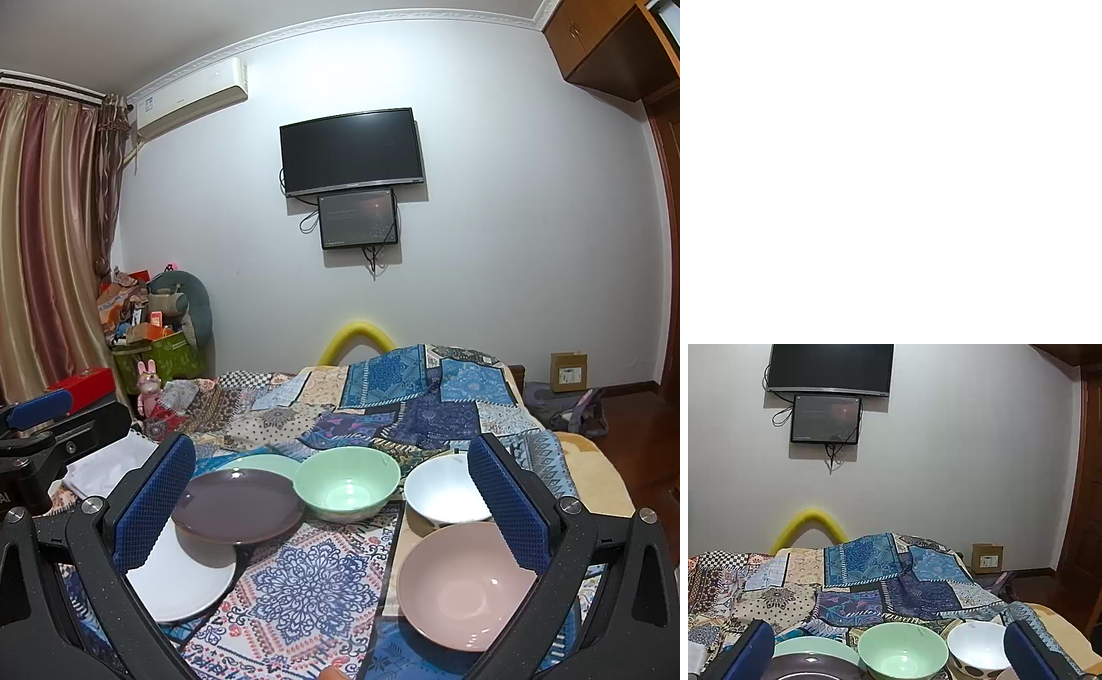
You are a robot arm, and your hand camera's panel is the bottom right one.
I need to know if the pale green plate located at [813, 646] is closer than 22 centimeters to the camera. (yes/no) no
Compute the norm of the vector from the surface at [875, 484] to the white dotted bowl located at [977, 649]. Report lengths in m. approx 1.384 meters
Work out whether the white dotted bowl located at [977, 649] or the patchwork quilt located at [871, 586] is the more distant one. I'd go with the patchwork quilt.
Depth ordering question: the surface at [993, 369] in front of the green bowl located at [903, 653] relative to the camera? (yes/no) no
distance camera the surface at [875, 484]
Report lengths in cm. 174.5 centimeters.
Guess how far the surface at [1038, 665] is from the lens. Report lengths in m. 0.075 meters, roughly.
